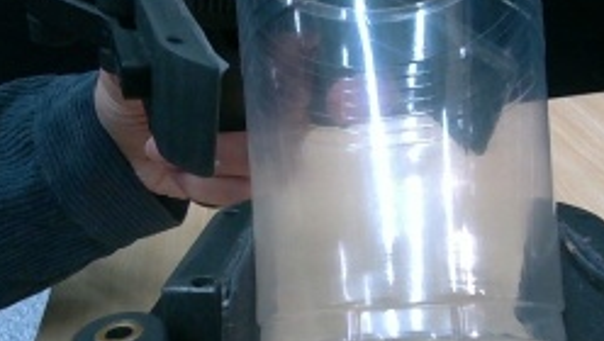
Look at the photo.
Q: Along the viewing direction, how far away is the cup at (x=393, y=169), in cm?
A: 7.4 cm
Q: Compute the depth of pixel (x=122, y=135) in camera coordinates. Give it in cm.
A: 25.8 cm
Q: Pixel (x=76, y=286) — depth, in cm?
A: 39.4 cm
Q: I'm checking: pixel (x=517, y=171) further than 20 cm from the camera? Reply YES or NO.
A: NO
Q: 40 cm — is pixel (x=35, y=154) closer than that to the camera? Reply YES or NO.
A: YES
